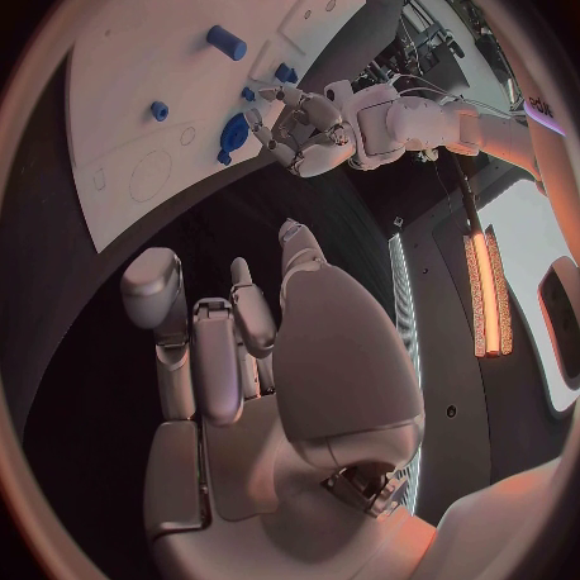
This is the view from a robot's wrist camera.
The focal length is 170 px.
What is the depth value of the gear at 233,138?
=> 23.5 cm
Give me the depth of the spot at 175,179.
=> 20.5 cm
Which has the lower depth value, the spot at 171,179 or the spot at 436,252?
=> The spot at 171,179
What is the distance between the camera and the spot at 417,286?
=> 209.4 cm
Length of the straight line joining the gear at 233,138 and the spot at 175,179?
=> 10.9 cm
